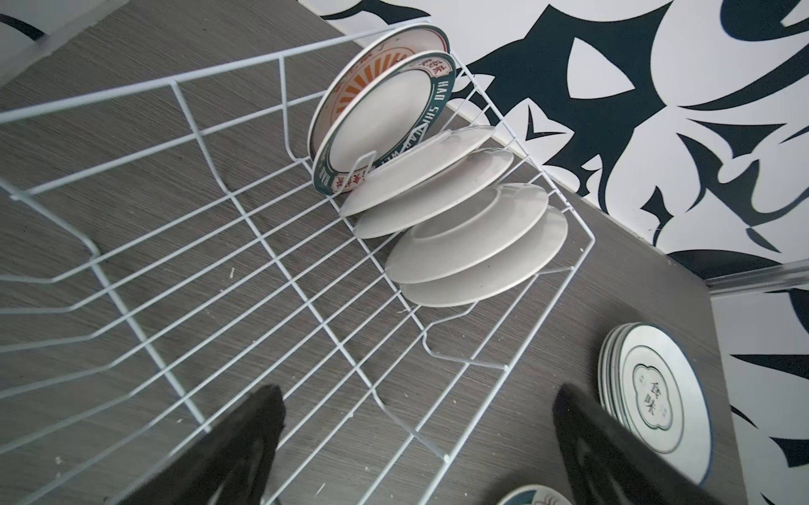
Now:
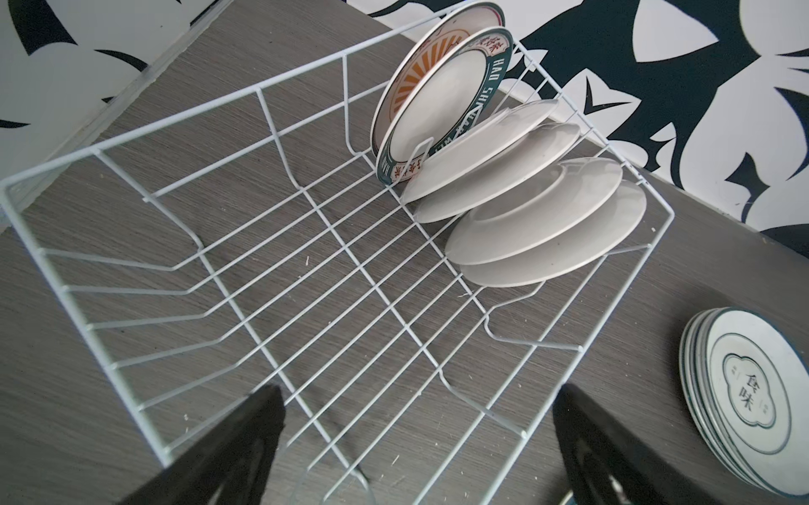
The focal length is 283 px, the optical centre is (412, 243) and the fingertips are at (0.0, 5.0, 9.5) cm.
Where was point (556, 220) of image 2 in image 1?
[490, 242]
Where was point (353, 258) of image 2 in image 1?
[285, 271]
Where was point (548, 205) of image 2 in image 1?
[484, 226]
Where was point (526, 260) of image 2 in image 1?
[459, 281]
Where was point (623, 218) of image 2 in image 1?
[548, 243]
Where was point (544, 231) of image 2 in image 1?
[479, 252]
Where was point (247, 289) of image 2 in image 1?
[154, 304]
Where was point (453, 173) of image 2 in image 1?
[396, 188]
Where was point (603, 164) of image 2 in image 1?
[534, 191]
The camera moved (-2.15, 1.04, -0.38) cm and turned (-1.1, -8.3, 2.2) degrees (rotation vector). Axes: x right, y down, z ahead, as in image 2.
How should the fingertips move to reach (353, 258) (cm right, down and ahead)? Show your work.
In image 1: (285, 271)
Lens distortion: small
Without the rotation = (285, 271) rotated by (1.1, 8.3, -2.2) degrees = (333, 268)
Shift in x = 333 - 353 = -20 px
Pixels from centre = 333 - 412 = -79 px
Depth = (focal length * move right - pixels from centre * move ahead) / shift = (283 * (-2.15) - (-79) * (-0.38)) / (-20) = (-608.45 - 30.02) / (-20) = -638.47 / (-20) = 31.9 cm
Right of the camera = (x - centre x) * depth / focal length = (353 - 412) * 31.9 / 283 = -6.7 cm
Down from the camera = (y - centre y) * depth / focal length = (258 - 243) * 31.9 / 283 = 1.7 cm
From the fingertips = (right, down, depth) - fingertips = (-6.7, 1.7, 31.9) - (0.0, 5.0, 9.5) = (-6.7, -3.3, 22.4) cm
Between the fingers? no
